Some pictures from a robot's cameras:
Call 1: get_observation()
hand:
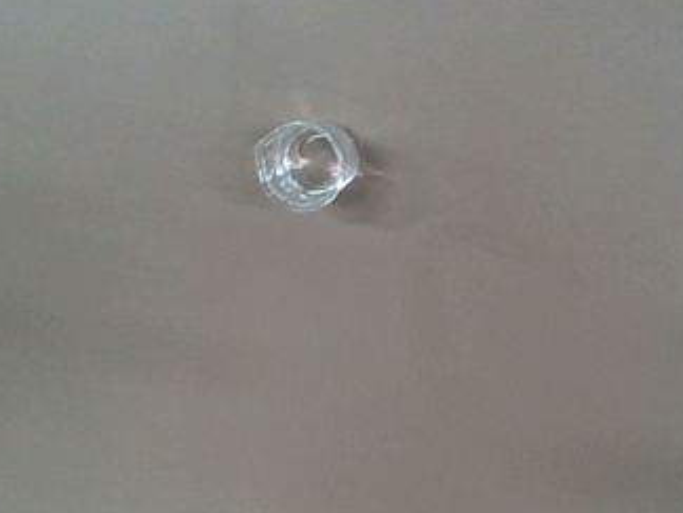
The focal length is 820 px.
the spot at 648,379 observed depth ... 19.5in
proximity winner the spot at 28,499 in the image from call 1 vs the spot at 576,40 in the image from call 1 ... the spot at 576,40 in the image from call 1
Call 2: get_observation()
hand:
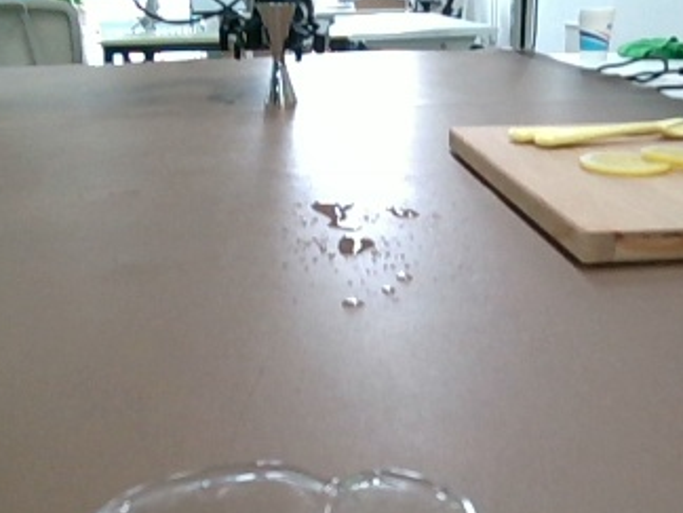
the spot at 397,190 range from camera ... 22.4in
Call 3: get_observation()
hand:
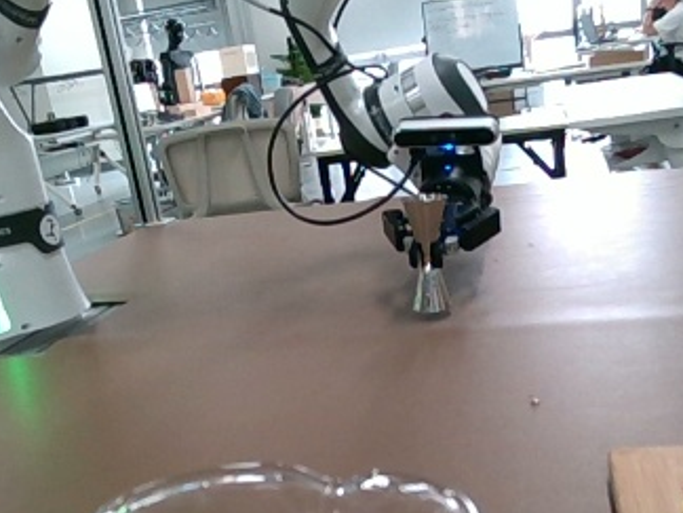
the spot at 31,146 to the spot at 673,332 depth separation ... 11.3in
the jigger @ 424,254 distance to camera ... 33.5in
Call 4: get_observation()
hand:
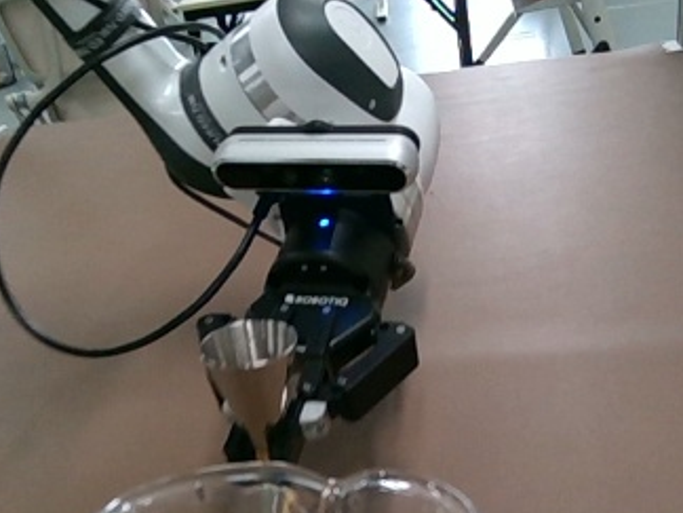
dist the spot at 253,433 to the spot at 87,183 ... 29.5in
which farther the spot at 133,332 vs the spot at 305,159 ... the spot at 133,332
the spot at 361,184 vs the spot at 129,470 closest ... the spot at 361,184
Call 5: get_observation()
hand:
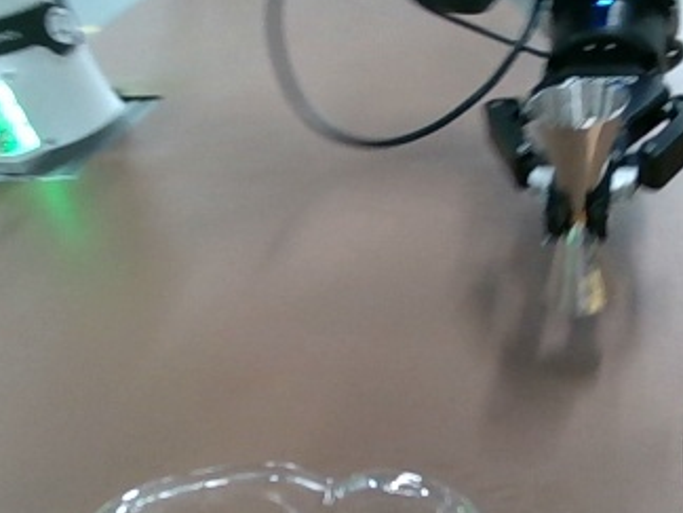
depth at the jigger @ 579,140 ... 16.5in
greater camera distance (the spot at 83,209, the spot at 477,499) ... the spot at 83,209
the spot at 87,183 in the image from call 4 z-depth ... 43.9in
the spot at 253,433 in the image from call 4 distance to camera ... 17.8in
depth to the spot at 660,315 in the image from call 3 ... 29.9in
